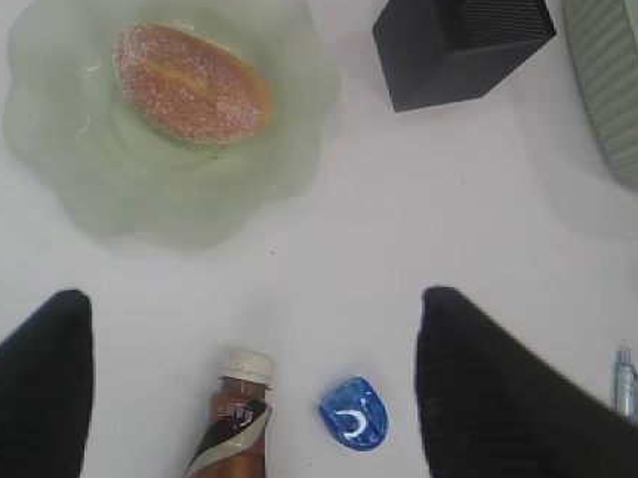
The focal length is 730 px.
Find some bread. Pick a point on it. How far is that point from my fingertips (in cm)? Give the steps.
Where the fingertips would meet: pixel (256, 340), depth ≈ 12.0 cm
Bread: pixel (193, 91), depth ≈ 46.6 cm
Forward = object depth - fingertip depth = 46.6 - 12.0 = 34.6 cm
Right of the fingertips ≈ -3.4 cm
Down from the fingertips ≈ -6.9 cm
Distance = √(forward² + right² + down²) = √(34.6² + (-3.4)² + (-6.9)²) = 35.4 cm
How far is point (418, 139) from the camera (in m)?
0.539
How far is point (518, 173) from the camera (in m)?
0.539
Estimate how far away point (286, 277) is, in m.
0.499
